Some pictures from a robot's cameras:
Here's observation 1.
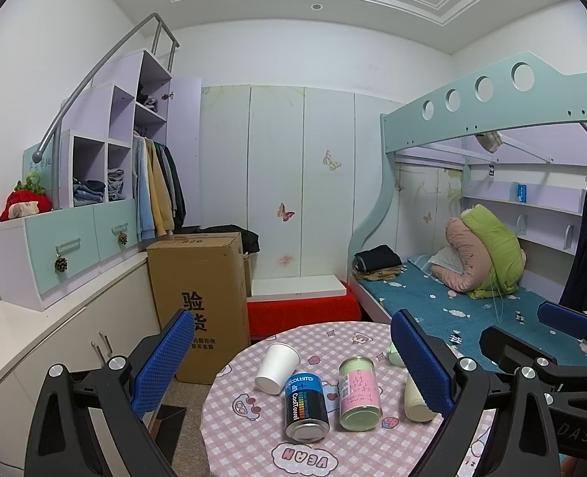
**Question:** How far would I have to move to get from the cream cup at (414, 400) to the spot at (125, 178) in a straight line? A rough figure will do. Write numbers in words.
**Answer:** one thousand four hundred forty-five millimetres

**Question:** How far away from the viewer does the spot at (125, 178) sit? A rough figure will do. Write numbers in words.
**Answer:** one thousand seventy-one millimetres

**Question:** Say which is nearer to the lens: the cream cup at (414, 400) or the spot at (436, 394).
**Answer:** the spot at (436, 394)

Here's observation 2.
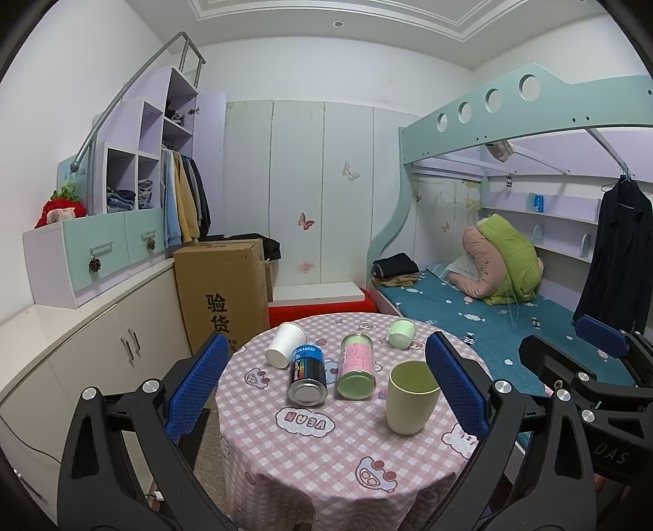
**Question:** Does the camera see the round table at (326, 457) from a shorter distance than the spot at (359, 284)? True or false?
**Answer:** true

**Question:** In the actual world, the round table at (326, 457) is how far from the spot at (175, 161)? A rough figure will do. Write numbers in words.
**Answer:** one thousand five hundred forty-five millimetres

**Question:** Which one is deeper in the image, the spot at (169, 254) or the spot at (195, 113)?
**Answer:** the spot at (195, 113)

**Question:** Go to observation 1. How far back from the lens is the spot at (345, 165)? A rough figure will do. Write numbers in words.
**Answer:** one thousand seven hundred ninety-six millimetres

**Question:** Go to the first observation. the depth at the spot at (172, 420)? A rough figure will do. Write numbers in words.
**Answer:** eight hundred ninety millimetres

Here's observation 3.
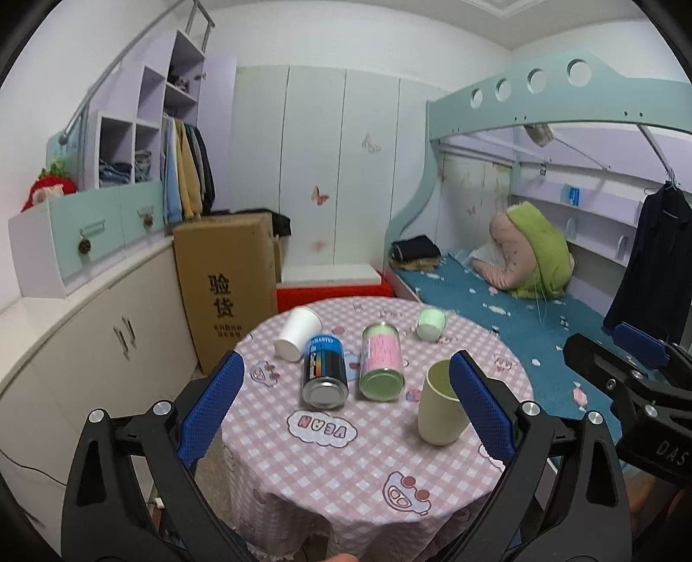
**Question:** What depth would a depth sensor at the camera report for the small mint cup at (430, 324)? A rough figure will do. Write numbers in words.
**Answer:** five hundred three millimetres

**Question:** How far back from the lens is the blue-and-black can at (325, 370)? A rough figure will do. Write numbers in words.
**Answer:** three hundred forty-eight millimetres

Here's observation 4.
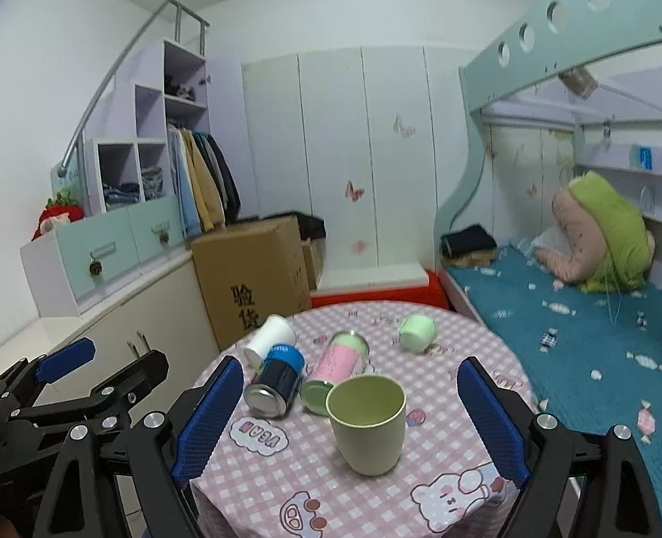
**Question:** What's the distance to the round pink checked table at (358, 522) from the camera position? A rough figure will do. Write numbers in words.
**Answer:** two hundred twenty millimetres

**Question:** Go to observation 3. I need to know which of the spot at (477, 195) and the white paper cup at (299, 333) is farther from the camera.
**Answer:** the spot at (477, 195)

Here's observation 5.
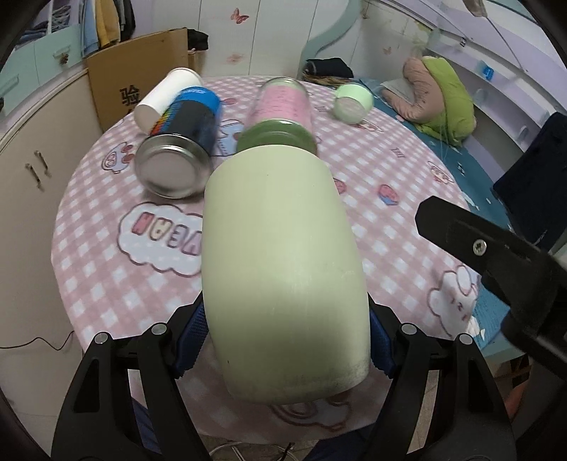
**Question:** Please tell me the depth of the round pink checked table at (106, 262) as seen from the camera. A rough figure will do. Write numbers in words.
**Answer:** one hundred twenty-six millimetres

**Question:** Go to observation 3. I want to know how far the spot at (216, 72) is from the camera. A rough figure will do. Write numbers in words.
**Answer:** one thousand two hundred twenty-one millimetres

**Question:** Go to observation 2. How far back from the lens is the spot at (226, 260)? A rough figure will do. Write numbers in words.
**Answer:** one thousand one hundred twenty-eight millimetres

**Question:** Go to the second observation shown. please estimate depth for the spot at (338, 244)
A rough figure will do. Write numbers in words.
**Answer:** one thousand nine hundred fifty-nine millimetres

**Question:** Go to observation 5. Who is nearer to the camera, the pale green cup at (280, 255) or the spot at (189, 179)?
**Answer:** the pale green cup at (280, 255)

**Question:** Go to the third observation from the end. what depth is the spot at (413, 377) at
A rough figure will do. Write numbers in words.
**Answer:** four hundred twenty-five millimetres

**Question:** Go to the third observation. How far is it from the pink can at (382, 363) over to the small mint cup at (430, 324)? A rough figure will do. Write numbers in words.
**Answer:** one hundred eighty-six millimetres

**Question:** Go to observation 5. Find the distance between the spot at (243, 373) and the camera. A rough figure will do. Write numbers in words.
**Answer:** sixty-four millimetres

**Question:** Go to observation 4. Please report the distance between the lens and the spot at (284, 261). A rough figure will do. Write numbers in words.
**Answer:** one thousand two hundred forty-five millimetres

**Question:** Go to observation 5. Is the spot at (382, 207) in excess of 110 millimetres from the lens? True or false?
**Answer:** true

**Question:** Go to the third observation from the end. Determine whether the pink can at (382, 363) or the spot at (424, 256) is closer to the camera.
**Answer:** the pink can at (382, 363)

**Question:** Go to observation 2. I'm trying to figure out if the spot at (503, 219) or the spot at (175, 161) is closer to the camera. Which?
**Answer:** the spot at (175, 161)

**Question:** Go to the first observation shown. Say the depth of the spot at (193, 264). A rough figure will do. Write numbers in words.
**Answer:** one thousand sixty-six millimetres

